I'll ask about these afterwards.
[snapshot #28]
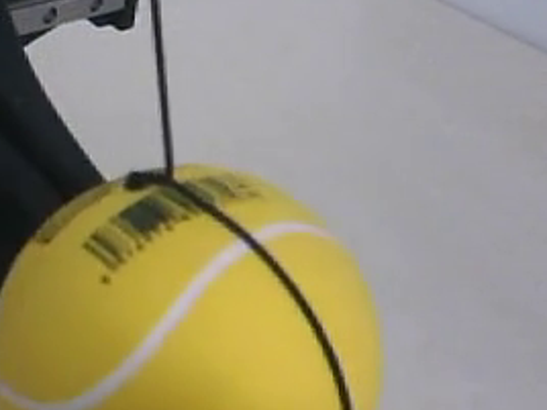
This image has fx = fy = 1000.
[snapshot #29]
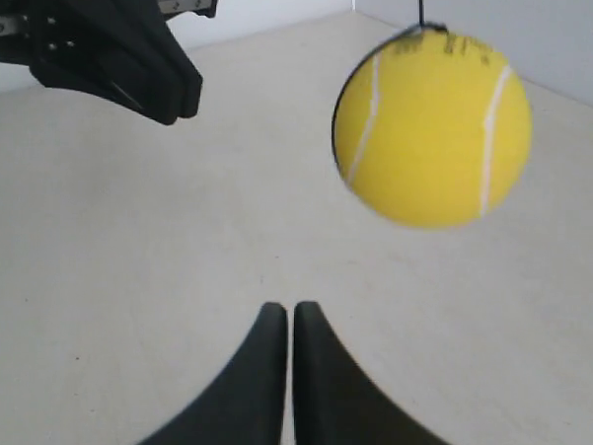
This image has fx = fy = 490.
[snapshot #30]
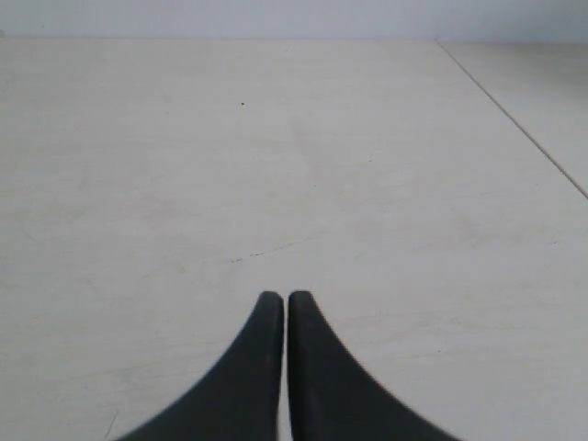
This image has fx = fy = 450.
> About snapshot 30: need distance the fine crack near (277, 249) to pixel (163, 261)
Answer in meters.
It's about 0.081 metres.
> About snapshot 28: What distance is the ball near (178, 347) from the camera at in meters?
Somewhere near 0.113 metres.
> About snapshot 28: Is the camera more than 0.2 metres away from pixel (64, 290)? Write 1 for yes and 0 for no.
0
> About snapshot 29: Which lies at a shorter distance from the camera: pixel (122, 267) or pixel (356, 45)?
That's pixel (122, 267).
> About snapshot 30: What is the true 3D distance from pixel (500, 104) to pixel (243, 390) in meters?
I'd say 0.550 metres.
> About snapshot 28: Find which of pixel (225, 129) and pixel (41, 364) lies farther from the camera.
My answer is pixel (225, 129).
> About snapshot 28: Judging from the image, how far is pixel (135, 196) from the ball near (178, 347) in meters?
Just about 0.022 metres.
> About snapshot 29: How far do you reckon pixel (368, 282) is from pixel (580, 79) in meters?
approx 0.378 metres
